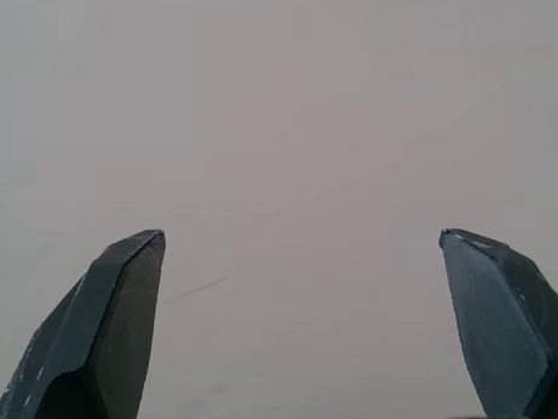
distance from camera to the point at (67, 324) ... 80 mm.
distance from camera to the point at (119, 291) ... 89 mm.
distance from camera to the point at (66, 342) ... 76 mm.
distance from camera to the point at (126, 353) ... 90 mm.
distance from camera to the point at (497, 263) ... 97 mm.
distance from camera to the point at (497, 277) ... 95 mm.
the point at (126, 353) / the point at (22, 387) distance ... 22 mm.
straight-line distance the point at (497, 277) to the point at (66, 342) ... 80 mm.
